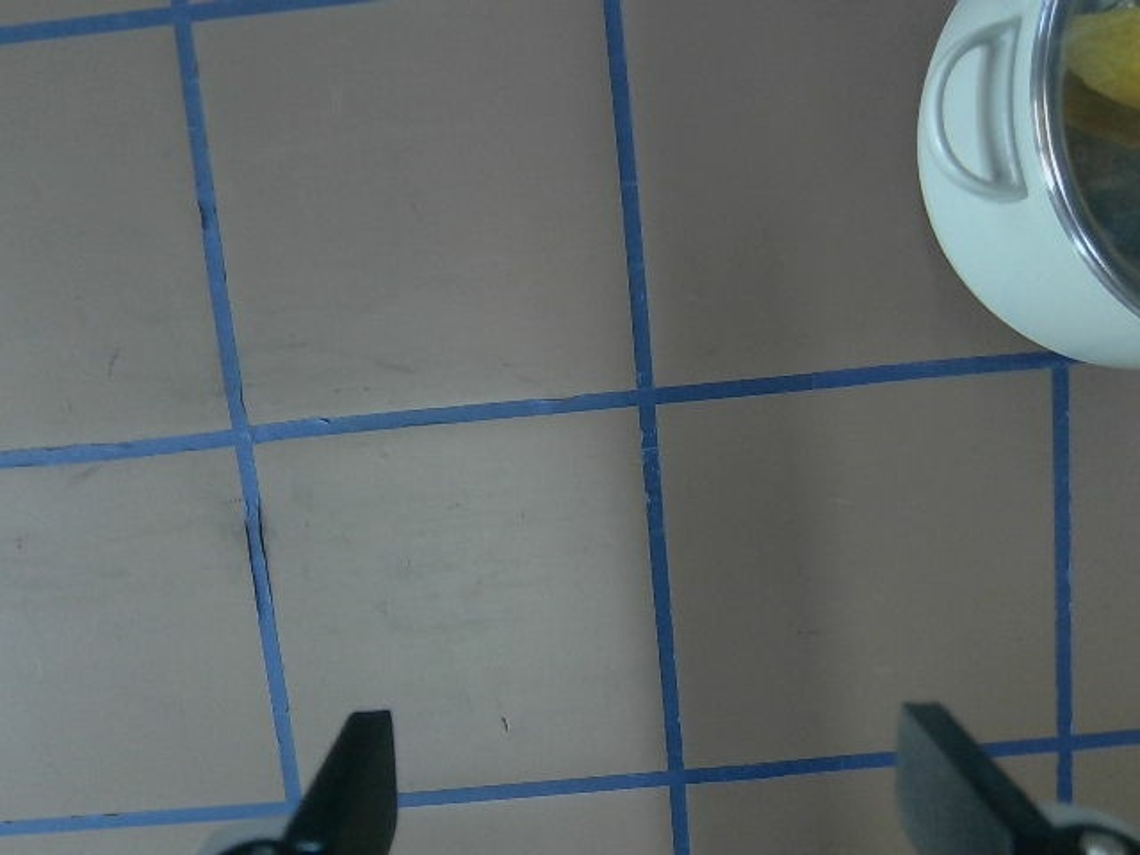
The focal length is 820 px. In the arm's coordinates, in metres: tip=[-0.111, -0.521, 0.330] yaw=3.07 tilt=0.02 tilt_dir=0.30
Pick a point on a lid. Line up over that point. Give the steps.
Lid: at (1087, 61)
Spot straight below the gripper: (608, 463)
Gap right in the picture: about 0.224 m
Gap up in the picture: about 0.202 m
Picture right, in the arm's axes = (cos(yaw), sin(yaw)) = (cos(3.07), sin(3.07)) = (-0.997, 0.072)
Picture up, in the arm's axes = (-sin(yaw), cos(yaw)) = (-0.072, -0.997)
Move = gap right * picture right + gap up * picture up = 0.224 * (-0.997, 0.072) + 0.202 * (-0.072, -0.997) = (-0.238, -0.185) m
Target = tip + move = (-0.111, -0.521) + (-0.238, -0.185) = (-0.349, -0.706) m
Distance to move = sqrt((-0.238)^2 + (-0.185)^2) = 0.301 m
Lined up to begin with (within 0.02 m)? 0.301 >= 0.02, so no
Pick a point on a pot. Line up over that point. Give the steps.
Pot: at (1026, 116)
Spot straight below the gripper: (608, 463)
Gap right in the picture: about 0.171 m
Gap up in the picture: about 0.164 m
Picture right, in the arm's axes = (cos(yaw), sin(yaw)) = (cos(3.07), sin(3.07)) = (-0.997, 0.072)
Picture up, in the arm's axes = (-sin(yaw), cos(yaw)) = (-0.072, -0.997)
Move = gap right * picture right + gap up * picture up = 0.171 * (-0.997, 0.072) + 0.164 * (-0.072, -0.997) = (-0.182, -0.151) m
Target = tip + move = (-0.111, -0.521) + (-0.182, -0.151) = (-0.293, -0.672) m
Distance to move = sqrt((-0.182)^2 + (-0.151)^2) = 0.236 m
Lined up to begin with (within 0.02 m)? 0.236 >= 0.02, so no
